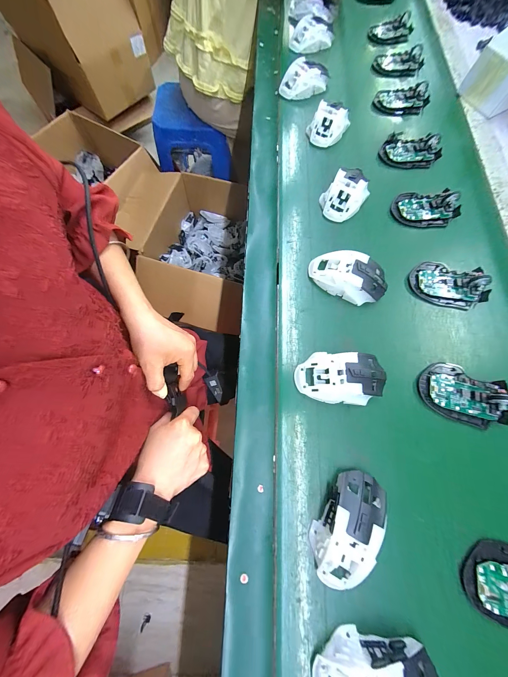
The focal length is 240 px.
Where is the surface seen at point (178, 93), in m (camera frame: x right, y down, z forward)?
(-0.281, -0.915, 0.903)

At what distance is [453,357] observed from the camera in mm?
350

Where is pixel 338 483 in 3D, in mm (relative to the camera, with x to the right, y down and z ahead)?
(99, 170, 282)

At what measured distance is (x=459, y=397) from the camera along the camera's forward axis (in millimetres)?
321

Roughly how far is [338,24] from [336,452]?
89.2cm

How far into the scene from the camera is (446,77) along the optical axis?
0.55m

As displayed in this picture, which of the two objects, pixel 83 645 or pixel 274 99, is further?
pixel 274 99

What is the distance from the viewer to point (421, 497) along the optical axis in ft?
0.96

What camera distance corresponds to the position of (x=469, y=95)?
0.52 meters

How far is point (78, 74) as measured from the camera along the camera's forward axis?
1086mm

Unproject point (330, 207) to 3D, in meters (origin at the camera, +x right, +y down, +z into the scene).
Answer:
(0.128, -0.219, 0.405)

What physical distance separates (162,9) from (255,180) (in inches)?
83.99

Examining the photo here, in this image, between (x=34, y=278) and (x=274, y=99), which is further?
(x=274, y=99)

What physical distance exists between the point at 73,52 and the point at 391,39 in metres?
1.26

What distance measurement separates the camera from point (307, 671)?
240 mm

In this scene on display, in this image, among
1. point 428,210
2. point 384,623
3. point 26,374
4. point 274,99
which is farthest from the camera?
point 274,99

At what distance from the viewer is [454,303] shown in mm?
372

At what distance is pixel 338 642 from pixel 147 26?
281.4 cm

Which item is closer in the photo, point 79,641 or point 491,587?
point 79,641

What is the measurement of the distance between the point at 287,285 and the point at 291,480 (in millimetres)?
265

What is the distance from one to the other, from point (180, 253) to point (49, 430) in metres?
0.86

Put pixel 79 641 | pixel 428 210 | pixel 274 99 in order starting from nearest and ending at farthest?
pixel 79 641 → pixel 428 210 → pixel 274 99

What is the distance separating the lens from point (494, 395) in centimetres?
31.2
